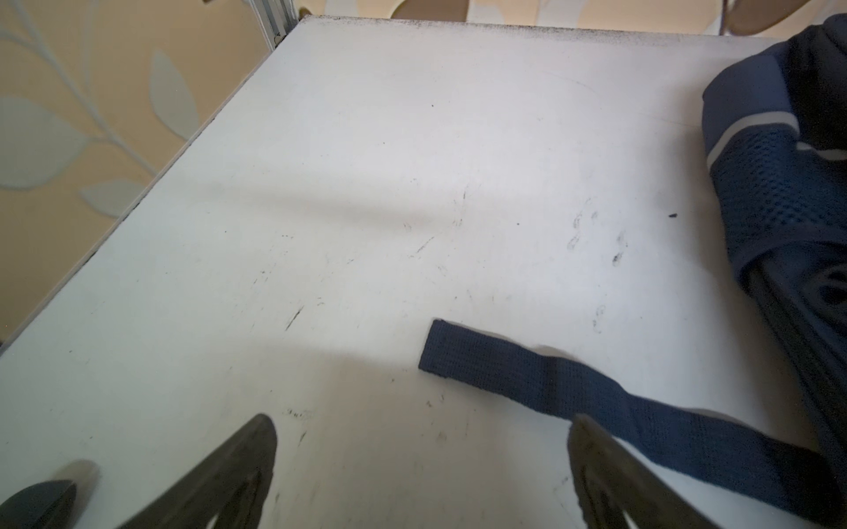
[INFO] fingertip-to-backpack strap seen at [572, 389] distance: 3.0 inches
